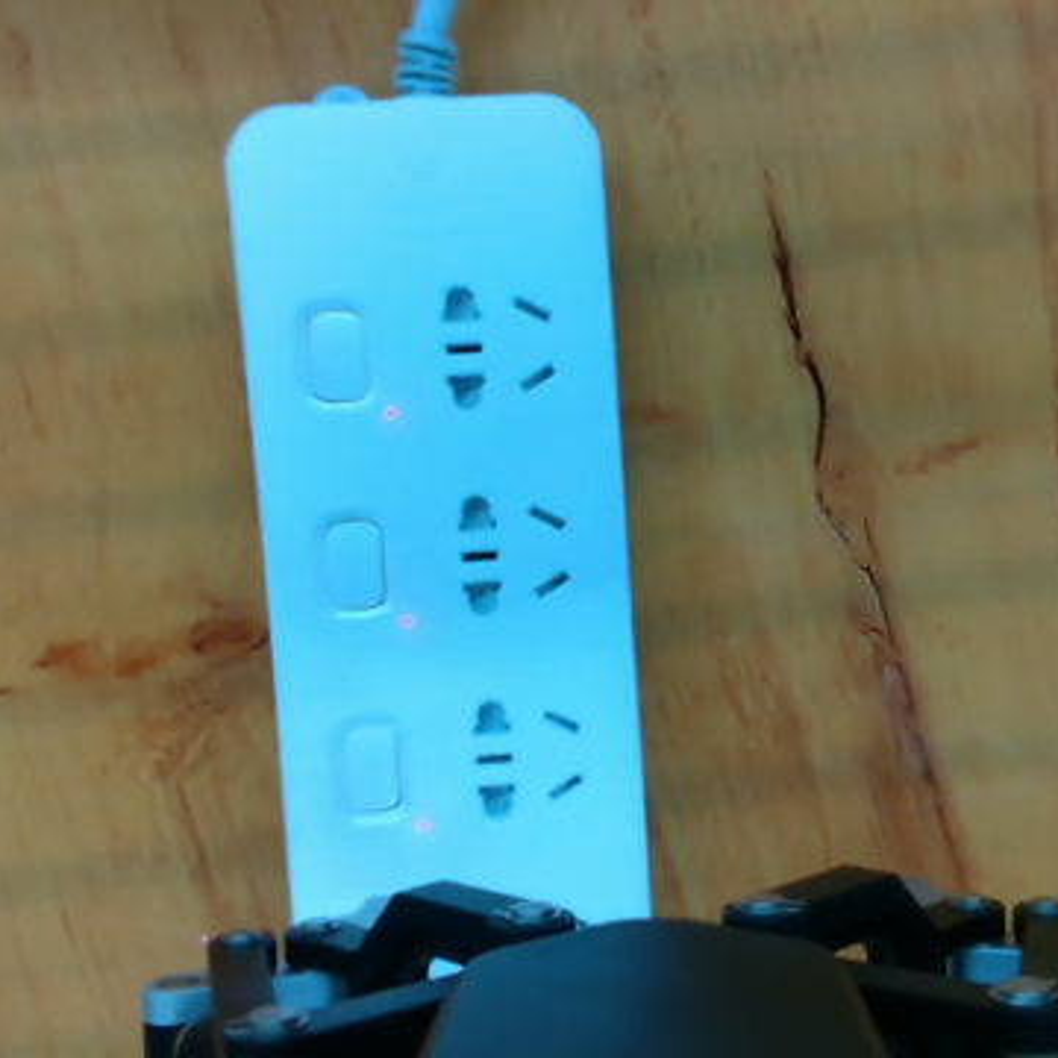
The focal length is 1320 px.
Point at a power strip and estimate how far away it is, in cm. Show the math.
Pixel: (415, 204)
Endpoints: (262, 525), (623, 501)
Size in pixels = sqrt((623 - 262)**2 + (525 - 501)**2) = 362 px
Real size ~ 7.3 cm
Depth = focal length * real size / size in pixels = 1320 * 7.3 / 362 = 26.6 cm
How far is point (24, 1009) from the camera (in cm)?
30.3
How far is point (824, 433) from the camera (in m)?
0.302
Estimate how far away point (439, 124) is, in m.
0.264
